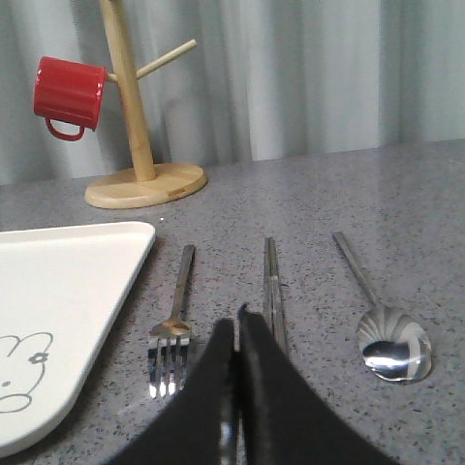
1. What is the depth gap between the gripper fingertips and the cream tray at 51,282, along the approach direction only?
24.2 cm forward.
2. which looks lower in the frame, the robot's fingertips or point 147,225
The robot's fingertips.
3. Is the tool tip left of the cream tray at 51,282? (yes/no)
No.
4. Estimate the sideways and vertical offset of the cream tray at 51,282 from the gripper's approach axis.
14.8 cm left, 10.9 cm down.
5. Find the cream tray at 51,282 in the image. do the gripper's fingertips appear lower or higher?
Lower.
